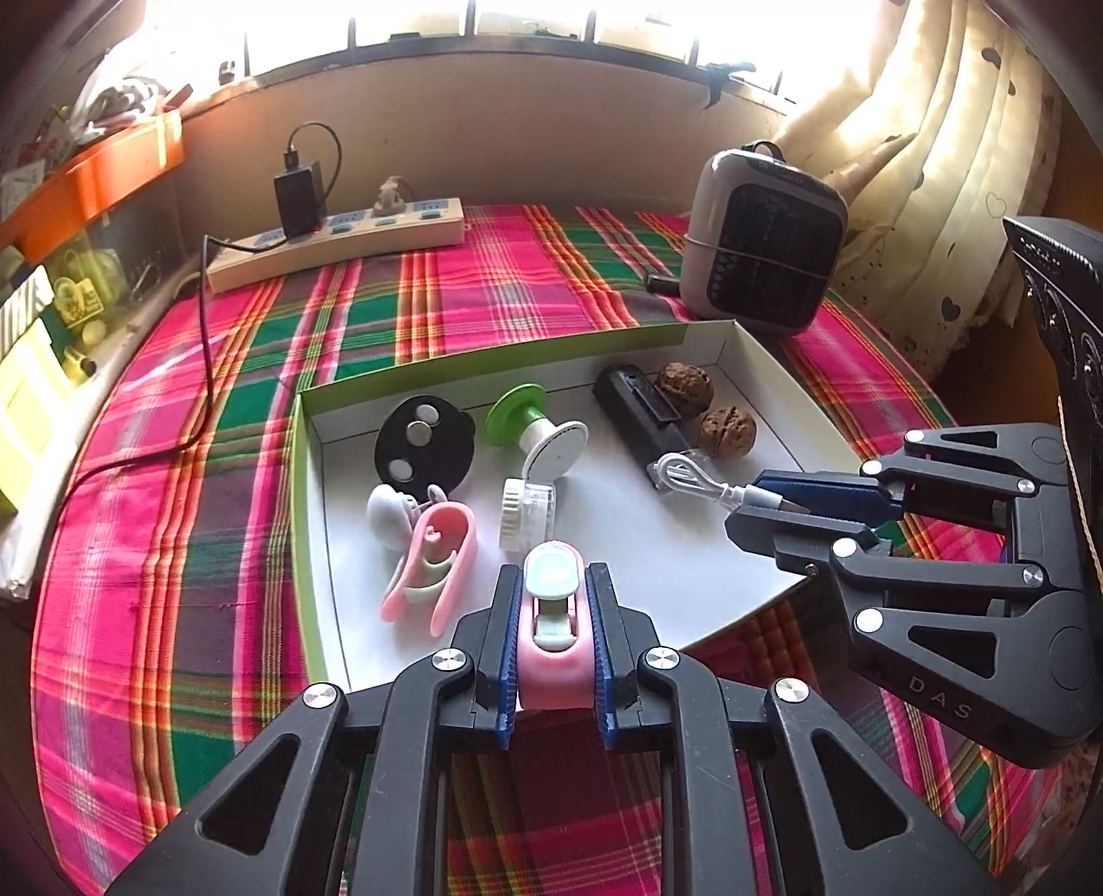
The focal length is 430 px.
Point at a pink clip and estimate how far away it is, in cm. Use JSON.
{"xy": [442, 546], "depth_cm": 14.8}
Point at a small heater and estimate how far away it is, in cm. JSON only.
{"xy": [767, 228], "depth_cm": 22.1}
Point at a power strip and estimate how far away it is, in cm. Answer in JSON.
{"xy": [434, 222], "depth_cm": 31.3}
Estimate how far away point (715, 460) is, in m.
0.203
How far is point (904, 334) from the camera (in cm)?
59.8
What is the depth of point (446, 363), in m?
0.181
